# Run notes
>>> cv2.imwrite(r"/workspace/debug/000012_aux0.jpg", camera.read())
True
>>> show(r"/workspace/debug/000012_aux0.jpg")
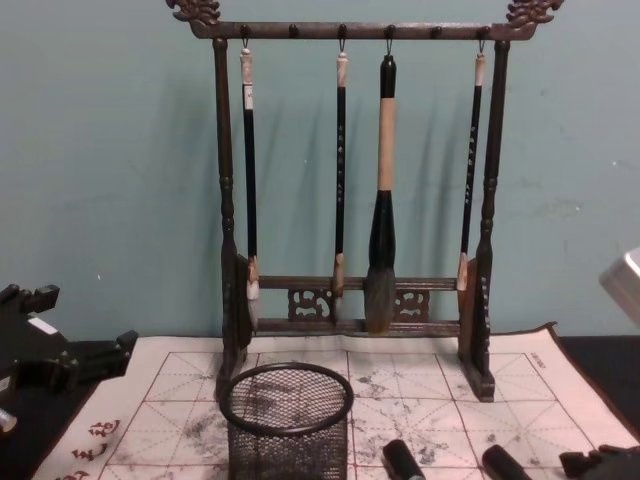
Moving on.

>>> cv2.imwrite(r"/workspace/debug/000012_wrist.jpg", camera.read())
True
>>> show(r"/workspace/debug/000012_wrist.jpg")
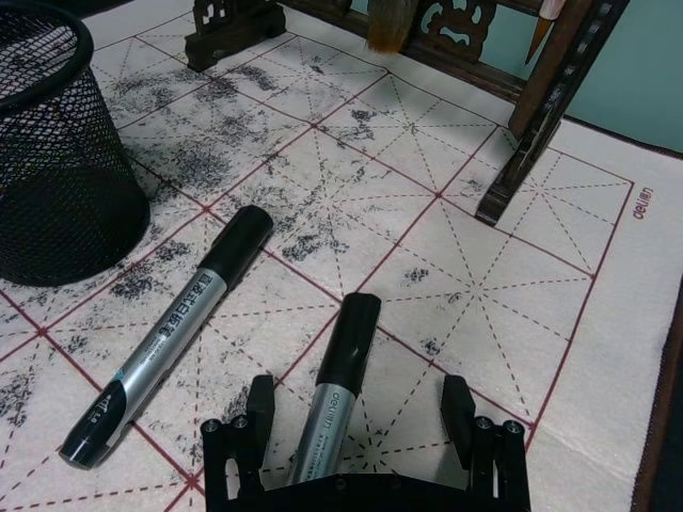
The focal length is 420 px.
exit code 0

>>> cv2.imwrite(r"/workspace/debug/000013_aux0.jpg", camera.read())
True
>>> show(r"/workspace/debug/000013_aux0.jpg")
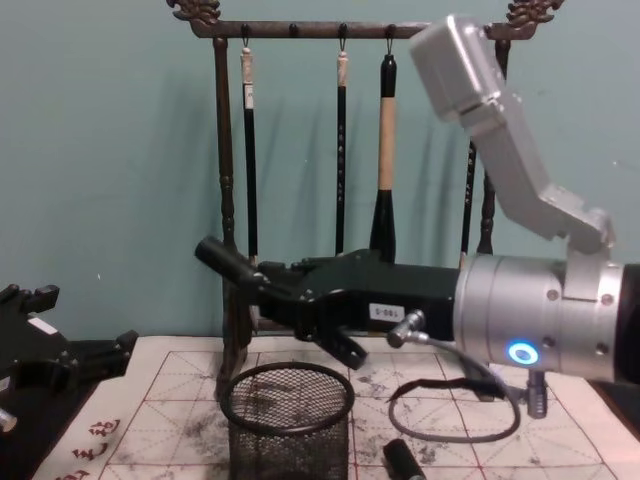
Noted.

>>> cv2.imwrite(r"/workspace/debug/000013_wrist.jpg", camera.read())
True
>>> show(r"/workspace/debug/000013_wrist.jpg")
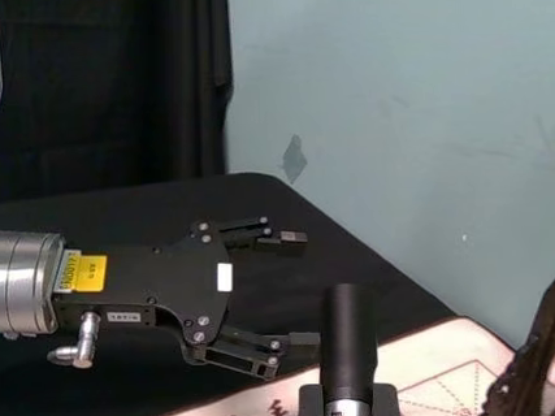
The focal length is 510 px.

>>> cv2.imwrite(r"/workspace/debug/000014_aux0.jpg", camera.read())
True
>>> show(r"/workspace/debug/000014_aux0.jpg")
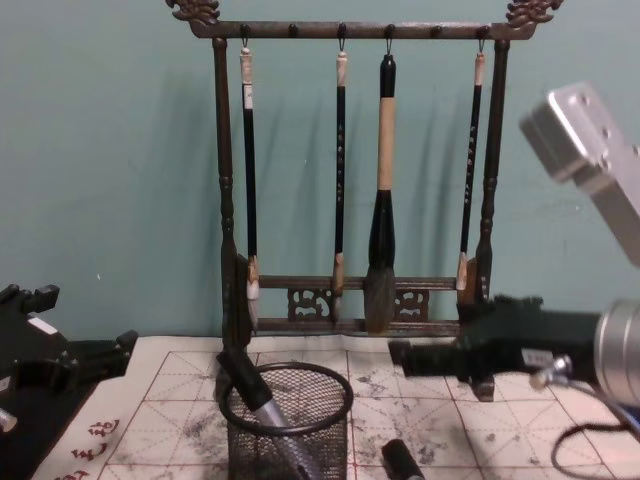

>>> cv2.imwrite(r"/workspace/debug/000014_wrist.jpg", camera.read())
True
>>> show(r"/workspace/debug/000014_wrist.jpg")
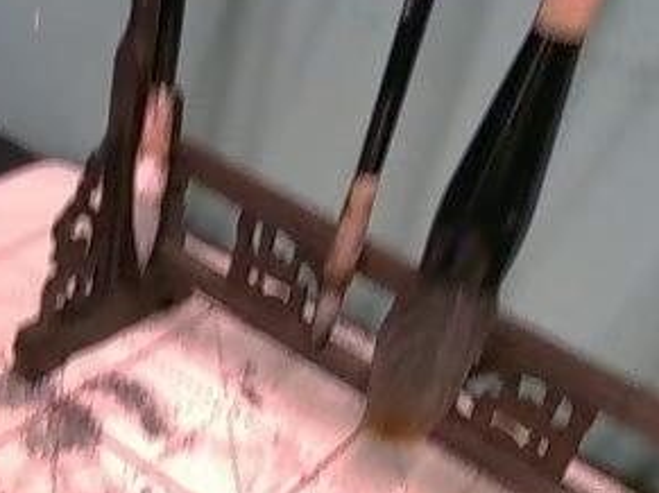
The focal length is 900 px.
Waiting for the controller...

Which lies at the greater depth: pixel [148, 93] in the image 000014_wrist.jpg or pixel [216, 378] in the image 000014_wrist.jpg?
pixel [216, 378] in the image 000014_wrist.jpg

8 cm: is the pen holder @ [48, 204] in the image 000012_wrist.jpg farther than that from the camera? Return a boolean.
true

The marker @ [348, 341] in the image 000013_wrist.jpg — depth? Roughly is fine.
16 cm

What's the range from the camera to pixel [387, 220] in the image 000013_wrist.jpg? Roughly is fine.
58 cm

